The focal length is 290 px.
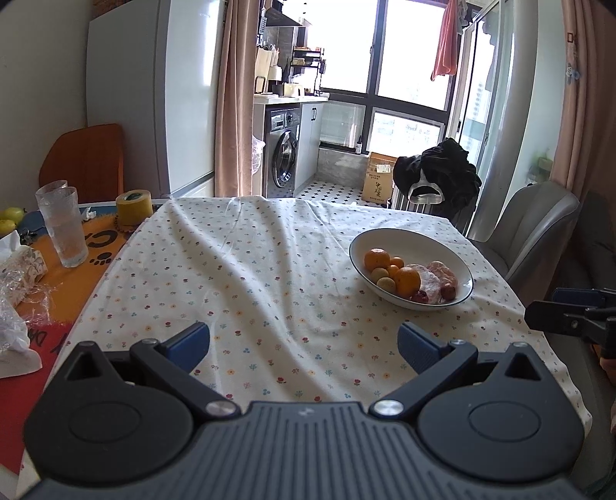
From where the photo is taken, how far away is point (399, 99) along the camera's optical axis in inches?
94.88

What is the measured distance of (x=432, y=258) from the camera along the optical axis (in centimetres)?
47.3

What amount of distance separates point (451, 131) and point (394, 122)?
607 millimetres

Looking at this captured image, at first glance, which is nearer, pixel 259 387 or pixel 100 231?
pixel 259 387

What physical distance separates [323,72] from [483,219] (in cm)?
213.4

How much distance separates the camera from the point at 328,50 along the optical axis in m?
2.377

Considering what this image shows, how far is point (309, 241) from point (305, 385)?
28.8 cm

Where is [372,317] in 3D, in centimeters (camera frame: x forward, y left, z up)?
(36.7, -8.9, -8.0)

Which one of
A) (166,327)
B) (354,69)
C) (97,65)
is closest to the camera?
(166,327)

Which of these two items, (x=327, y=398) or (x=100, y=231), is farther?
(x=100, y=231)

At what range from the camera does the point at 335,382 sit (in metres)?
0.281

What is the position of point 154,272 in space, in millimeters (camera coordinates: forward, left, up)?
(390, 227, -23)

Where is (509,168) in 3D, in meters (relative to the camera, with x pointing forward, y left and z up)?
(1.078, -0.993, 0.430)

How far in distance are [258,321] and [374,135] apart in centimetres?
284.4

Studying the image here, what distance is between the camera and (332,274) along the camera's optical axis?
1.426ft

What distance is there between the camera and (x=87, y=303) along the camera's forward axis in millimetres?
309

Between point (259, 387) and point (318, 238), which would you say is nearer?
point (259, 387)

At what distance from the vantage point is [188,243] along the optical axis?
0.459 m

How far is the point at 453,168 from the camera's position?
117.5cm

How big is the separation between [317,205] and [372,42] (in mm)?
2583

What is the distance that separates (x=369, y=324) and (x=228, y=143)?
1.166 metres

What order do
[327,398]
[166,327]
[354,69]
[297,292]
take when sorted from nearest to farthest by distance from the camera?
[327,398] < [166,327] < [297,292] < [354,69]

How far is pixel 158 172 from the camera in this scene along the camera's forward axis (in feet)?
3.170
